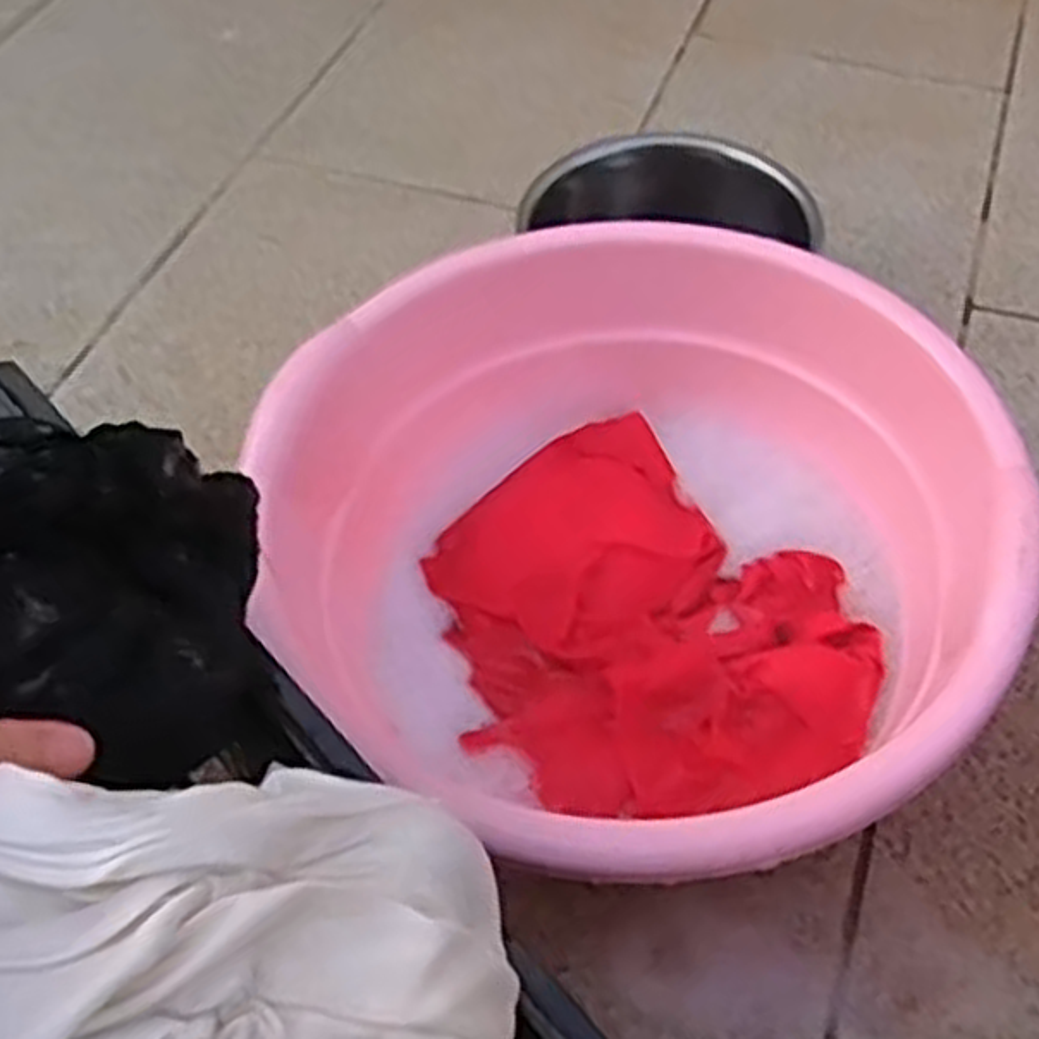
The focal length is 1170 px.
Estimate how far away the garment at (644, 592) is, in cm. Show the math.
Edges: (444, 635), (881, 635)
Actual span ≈ 25.6 cm
Span in pixels = 881 - 444 = 437 px
Depth = focal length * actual span / span in pixels = 1170 * 25.6 / 437 = 68.5 cm
